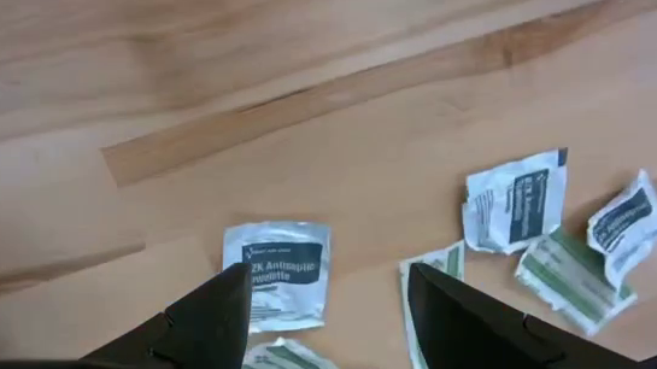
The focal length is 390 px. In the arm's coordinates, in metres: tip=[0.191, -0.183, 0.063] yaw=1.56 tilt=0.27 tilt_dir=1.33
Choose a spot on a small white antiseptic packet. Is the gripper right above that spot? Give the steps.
Small white antiseptic packet: pixel (629, 226)
Going straight down, the gripper lands at: (278, 201)
Gap right in the image ~ 0.185 m
Gap up in the image ~ -0.027 m
Image right, in the arm's axes = (cos(yaw), sin(yaw)) = (cos(1.56), sin(1.56)) = (0.011, 1.000)
Image up, in the arm's axes = (-sin(yaw), cos(yaw)) = (-1.000, 0.011)
Move = gap right * image right + gap up * image up = 0.185 * (0.011, 1.000) + (-0.027) * (-1.000, 0.011) = (0.029, 0.185) m
Goal = tip + move = (0.191, -0.183) + (0.029, 0.185) = (0.220, 0.002) m
Distance to move = sqrt(0.029**2 + 0.185**2) = 0.187 m
Lined up (within 0.02 m)? 0.187 >= 0.02, so no
